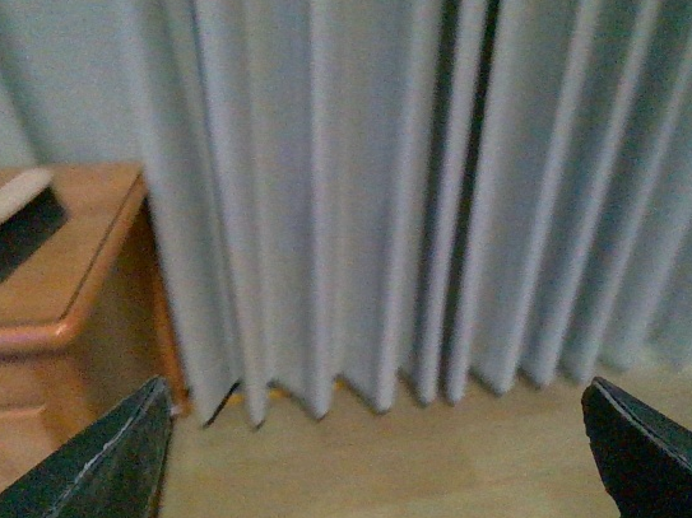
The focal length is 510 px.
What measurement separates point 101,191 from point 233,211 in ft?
0.586

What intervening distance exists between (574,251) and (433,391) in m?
0.373

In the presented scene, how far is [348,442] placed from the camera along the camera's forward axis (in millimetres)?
934

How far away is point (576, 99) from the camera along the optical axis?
0.742 m

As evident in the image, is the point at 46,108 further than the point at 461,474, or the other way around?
the point at 461,474

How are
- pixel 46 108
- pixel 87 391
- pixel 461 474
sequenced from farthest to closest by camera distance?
pixel 461 474 → pixel 46 108 → pixel 87 391

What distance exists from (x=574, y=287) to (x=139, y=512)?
95.9 cm

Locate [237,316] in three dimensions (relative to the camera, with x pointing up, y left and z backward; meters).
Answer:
(-0.095, 0.180, -0.833)

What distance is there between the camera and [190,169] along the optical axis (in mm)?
739

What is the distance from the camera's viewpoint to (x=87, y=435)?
0.257 feet

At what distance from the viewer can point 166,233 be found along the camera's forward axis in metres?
0.725

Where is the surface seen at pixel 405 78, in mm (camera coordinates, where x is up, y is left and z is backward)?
(243, -80, -695)

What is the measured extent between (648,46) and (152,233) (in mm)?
788

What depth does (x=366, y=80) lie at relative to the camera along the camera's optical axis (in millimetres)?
743

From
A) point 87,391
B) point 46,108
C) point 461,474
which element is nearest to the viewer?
point 87,391

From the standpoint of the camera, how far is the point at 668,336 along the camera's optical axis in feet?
3.593

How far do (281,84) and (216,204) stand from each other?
0.657ft

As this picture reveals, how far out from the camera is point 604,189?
2.713 feet

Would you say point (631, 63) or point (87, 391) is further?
point (631, 63)

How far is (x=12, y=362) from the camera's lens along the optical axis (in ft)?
1.416

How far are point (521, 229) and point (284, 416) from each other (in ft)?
1.861

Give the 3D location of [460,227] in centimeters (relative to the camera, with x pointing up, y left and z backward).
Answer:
(5.2, -18.8, -84.3)

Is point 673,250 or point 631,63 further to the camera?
point 673,250
